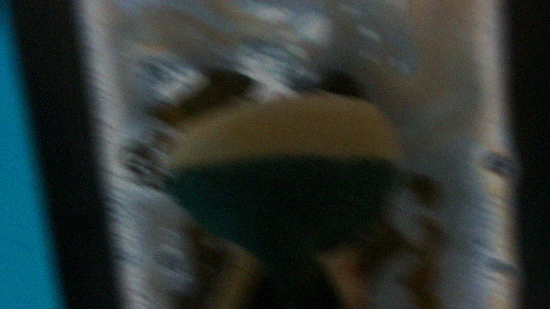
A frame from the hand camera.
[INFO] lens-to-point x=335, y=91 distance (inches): 5.9
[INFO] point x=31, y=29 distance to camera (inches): 6.0
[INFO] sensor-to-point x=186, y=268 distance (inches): 6.3
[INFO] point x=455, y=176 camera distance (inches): 6.0
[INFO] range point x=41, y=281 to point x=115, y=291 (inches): 1.5
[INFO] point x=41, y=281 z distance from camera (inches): 6.7
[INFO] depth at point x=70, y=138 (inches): 6.1
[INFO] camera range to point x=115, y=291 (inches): 6.4
